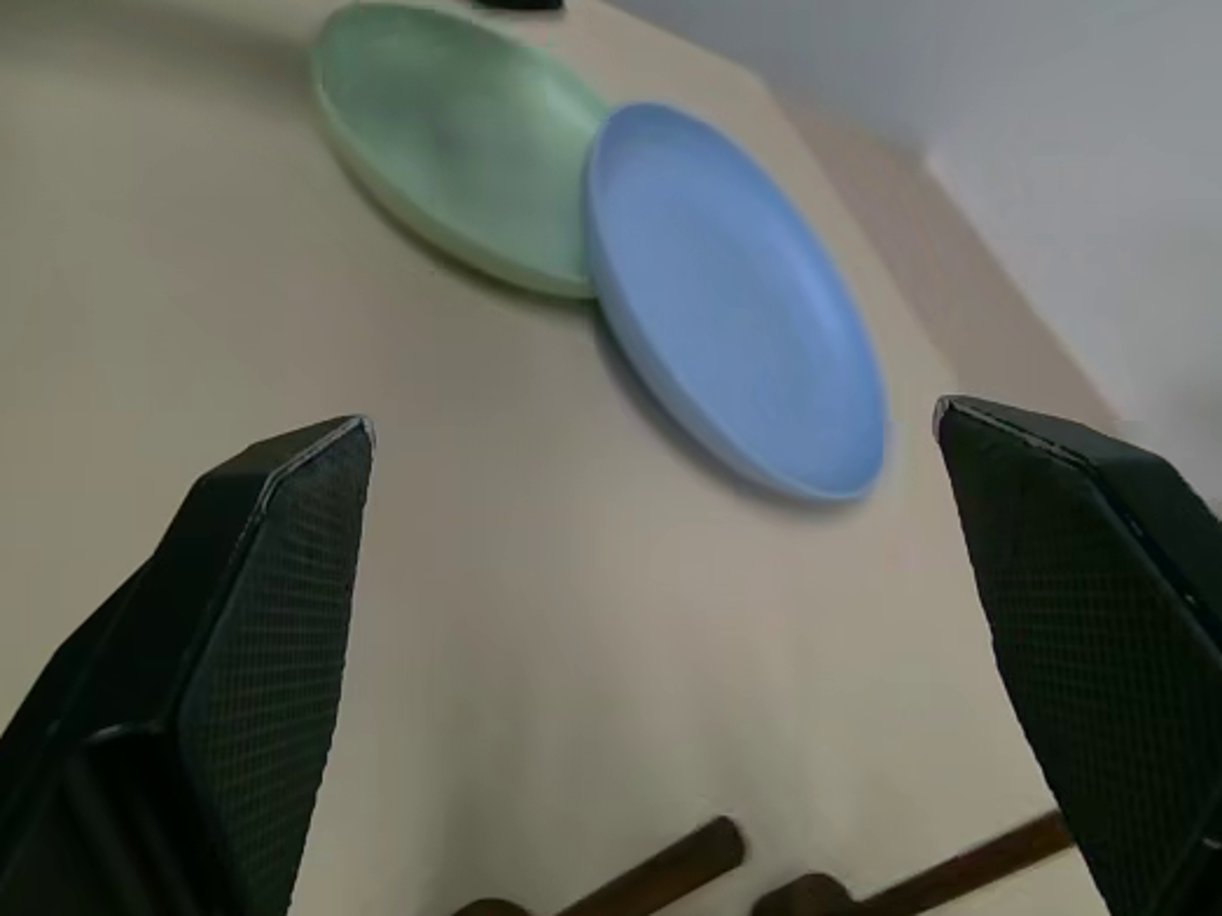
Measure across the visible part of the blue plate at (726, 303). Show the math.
Physical size ≈ 19.1 cm
Endpoints: (607, 125), (855, 496)
Apparent size = √((855 - 607)² + (496 - 125)²) = 446 px
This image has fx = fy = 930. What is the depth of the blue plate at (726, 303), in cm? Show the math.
Depth = focal length × physical size / apparent size = 930 × 19.1 / 446 = 39.8 cm
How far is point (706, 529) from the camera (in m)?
0.332
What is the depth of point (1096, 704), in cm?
7.2
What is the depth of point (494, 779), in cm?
22.9
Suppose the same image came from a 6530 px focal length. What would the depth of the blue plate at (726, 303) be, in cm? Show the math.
Depth = focal length × physical size / apparent size = 6530 × 19.1 / 446 = 279.6 cm
